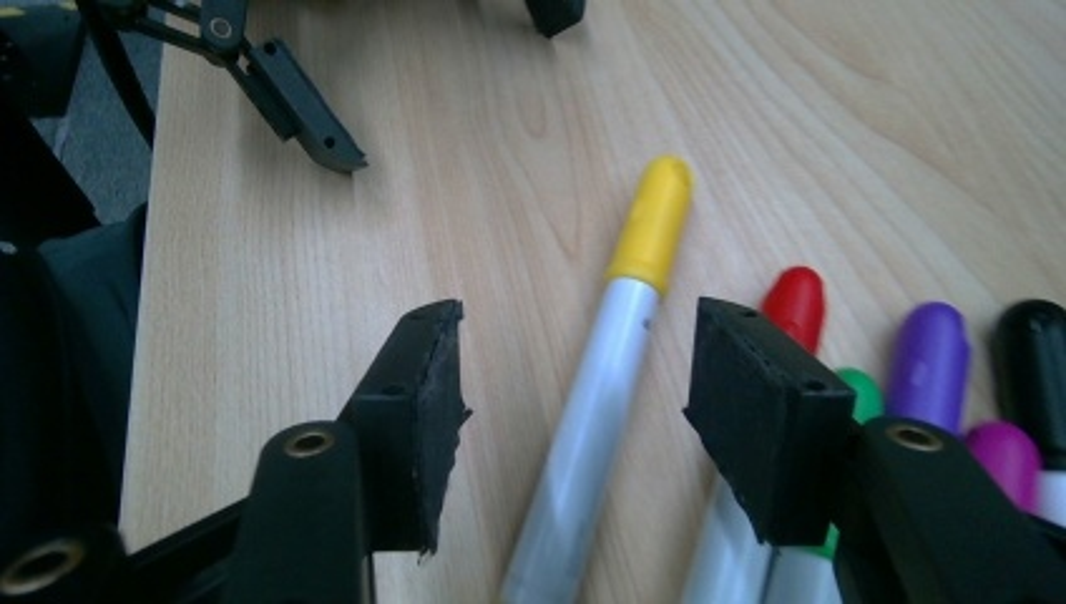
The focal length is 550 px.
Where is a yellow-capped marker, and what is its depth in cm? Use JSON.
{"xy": [546, 570], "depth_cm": 11.6}
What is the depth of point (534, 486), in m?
0.13
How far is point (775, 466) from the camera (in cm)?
7.2
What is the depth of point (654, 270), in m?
0.15
